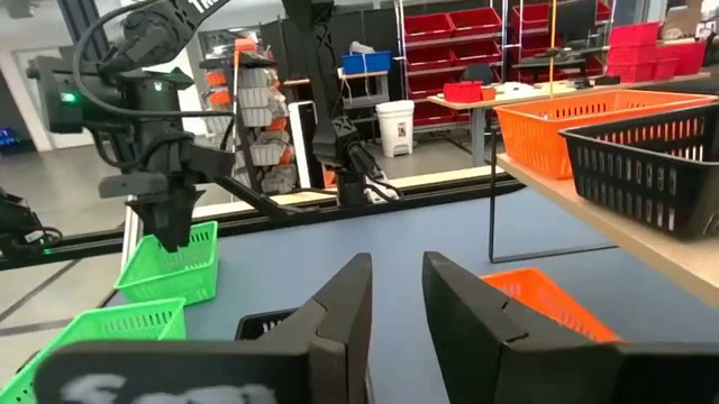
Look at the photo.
(1) distance camera the spot at pixel (480, 52)
A rough figure will do. Don't use digits.
Solution: Three thousand five hundred ninety-five millimetres.
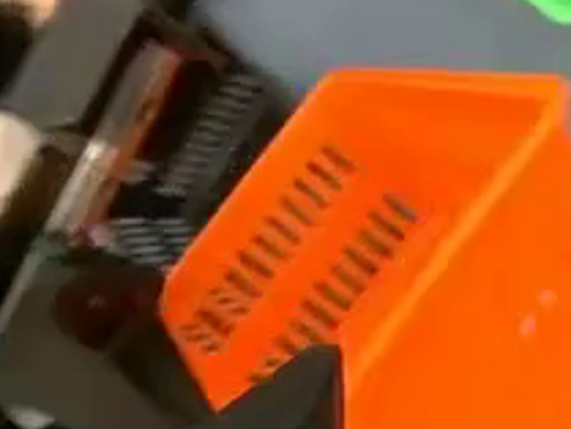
(2) distance camera the spot at pixel (64, 107)
A rough figure will do. Don't use digits.
Solution: One hundred ninety-six millimetres.
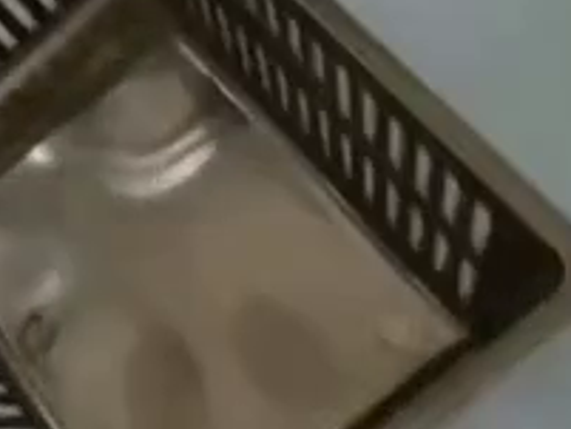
(3) distance camera the spot at pixel (89, 80)
A rough figure will do. Don't use digits.
Solution: Two hundred forty-three millimetres.
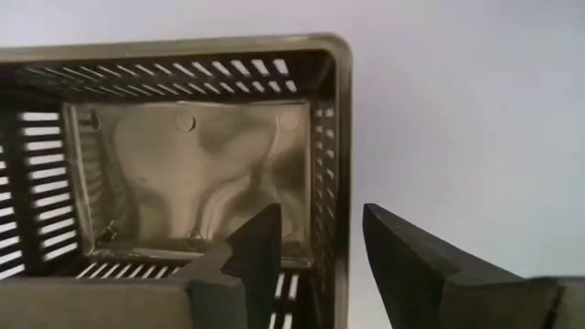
(4) distance camera the spot at pixel (435, 51)
A rough figure will do. Don't use digits.
Solution: One hundred thirty-six millimetres.
